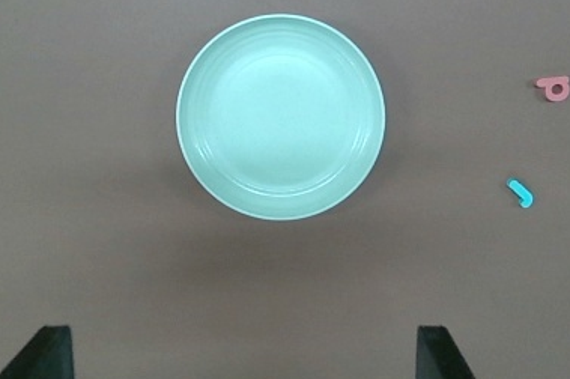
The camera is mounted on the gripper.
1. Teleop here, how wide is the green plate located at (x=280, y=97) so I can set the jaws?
7.7in wide.
